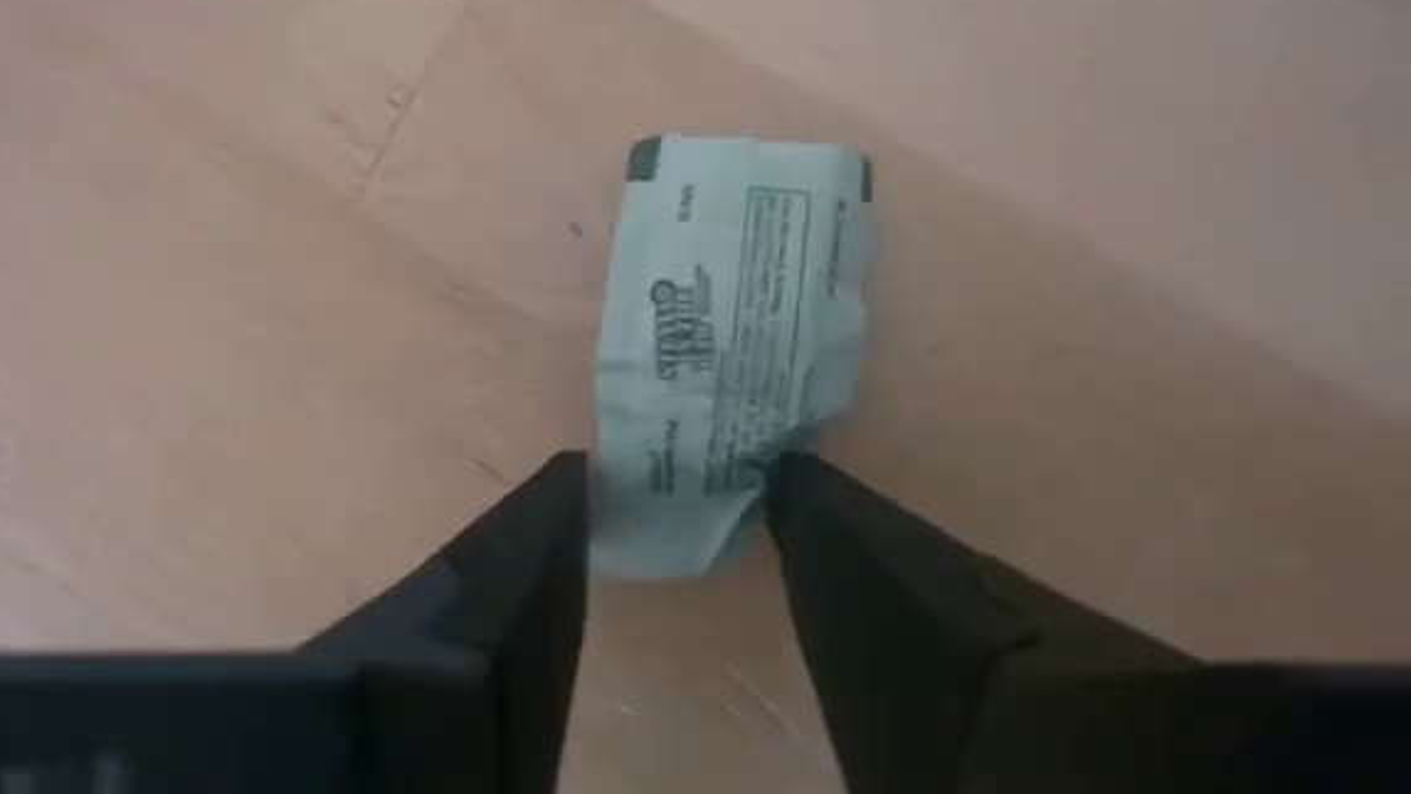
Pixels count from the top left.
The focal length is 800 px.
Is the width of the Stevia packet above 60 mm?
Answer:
No.
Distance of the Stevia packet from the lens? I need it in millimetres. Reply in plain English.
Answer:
It's 95 mm away.
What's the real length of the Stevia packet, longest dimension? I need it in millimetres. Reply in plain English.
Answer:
around 53 mm
